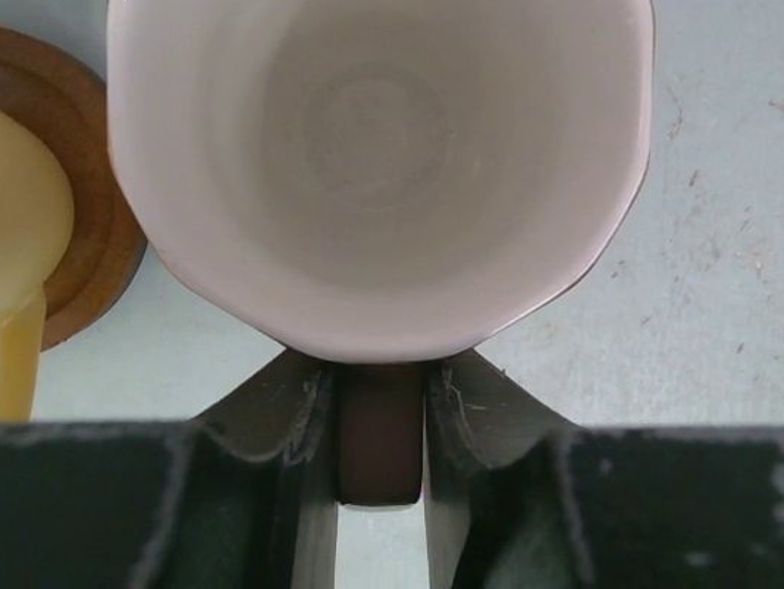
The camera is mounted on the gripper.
Say the handle near (x=18, y=335) is blown leftward. Does it drift toward the edge or the middle of the image? Answer: The edge
Swinging the camera to the left, is the dark wooden coaster near (x=9, y=68) lost from view earlier or later than the middle of the current shot? Answer: Later
